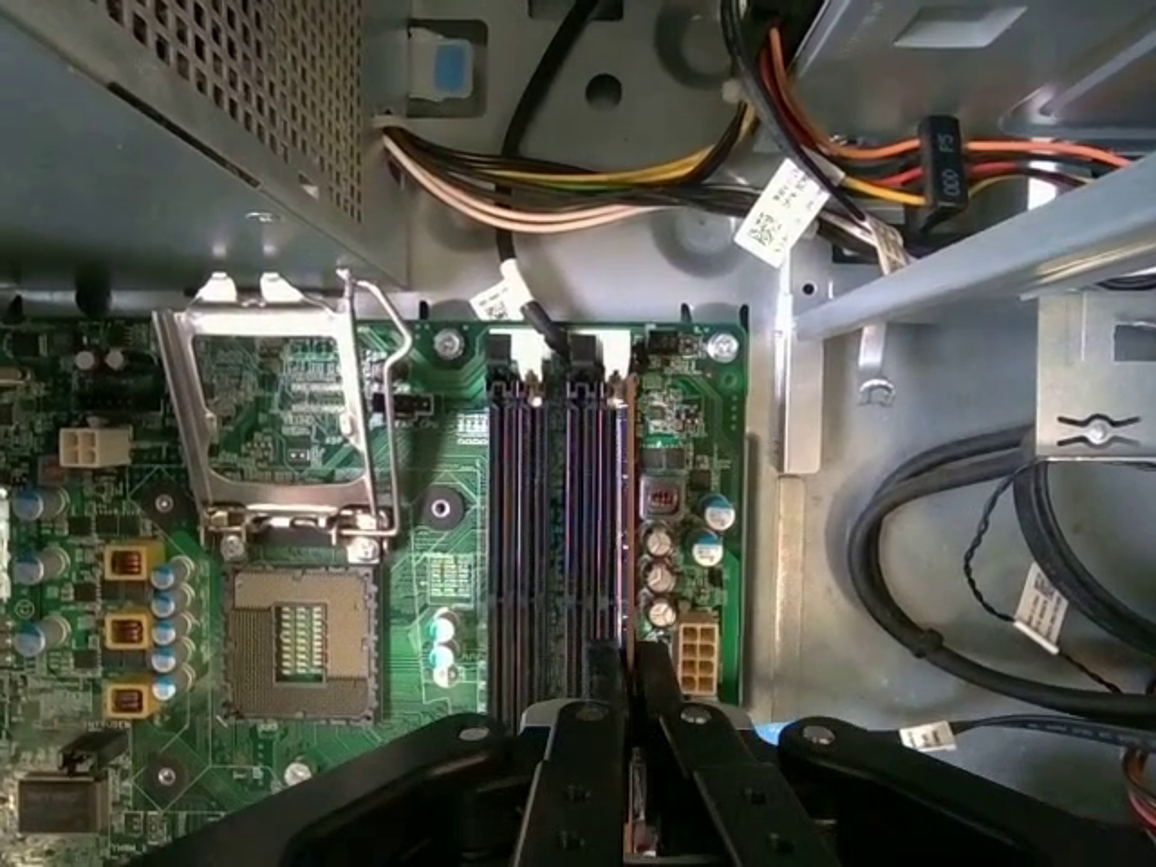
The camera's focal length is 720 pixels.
| breadth of the open processor socket | 40mm |
| 3D distance between the ram near x=627, y=524 and the open processor socket near x=298, y=633 | 93mm |
